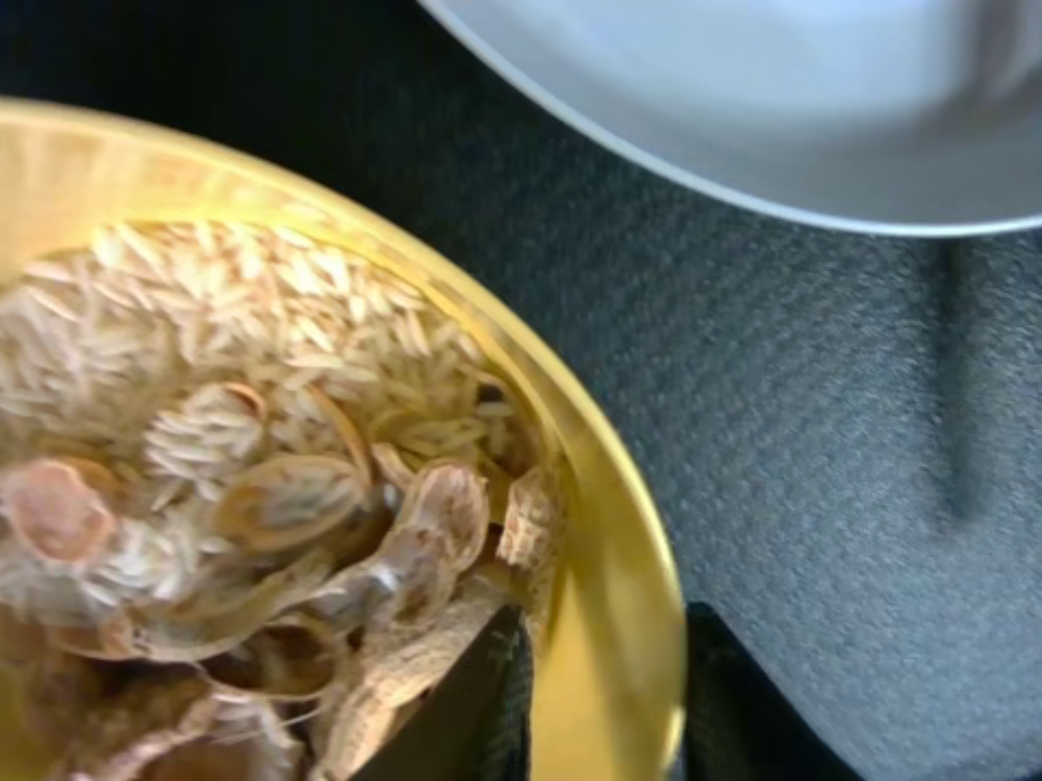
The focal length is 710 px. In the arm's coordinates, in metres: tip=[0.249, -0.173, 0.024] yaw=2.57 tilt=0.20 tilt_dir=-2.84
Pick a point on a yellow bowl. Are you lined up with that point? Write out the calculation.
Yellow bowl: at (33, 170)
Going straight down, the gripper lands at: (598, 613)
Gap right in the image: about -0.069 m
Gap up in the image: about 0.060 m
Image right, in the arm's axes = (cos(yaw), sin(yaw)) = (cos(2.57), sin(2.57)) = (-0.841, 0.541)
Image up, in the arm's axes = (-sin(yaw), cos(yaw)) = (-0.541, -0.841)
Move = gap right * image right + gap up * image up = -0.069 * (-0.841, 0.541) + 0.060 * (-0.541, -0.841) = (0.026, -0.088) m
Target = tip + move = (0.249, -0.173) + (0.026, -0.088) = (0.275, -0.261) m
Distance to move = sqrt(0.026^2 + (-0.088)^2) = 0.092 m
Lined up (within 0.02 m)? 0.092 >= 0.02, so no
